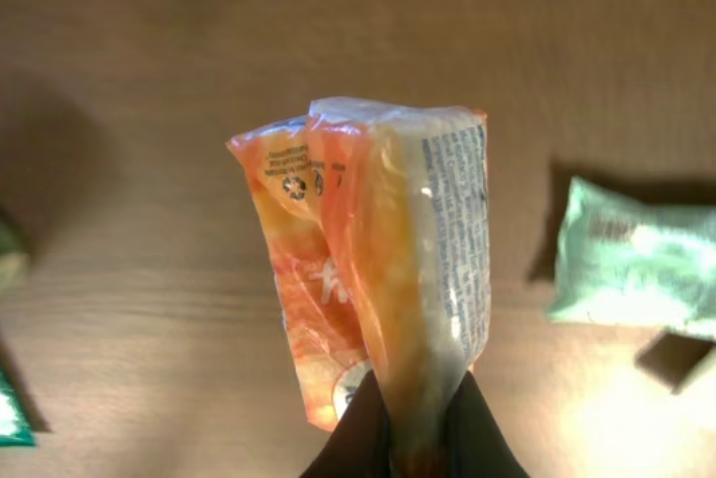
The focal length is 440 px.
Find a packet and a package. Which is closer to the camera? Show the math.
Packet: pixel (399, 154), depth ≈ 6.9 cm
Package: pixel (679, 268), depth ≈ 23.3 cm
Compare the depths: 6.9 < 23.3
Answer: packet
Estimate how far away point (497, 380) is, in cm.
29.7
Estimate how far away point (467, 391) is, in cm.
8.1
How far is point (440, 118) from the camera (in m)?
0.077
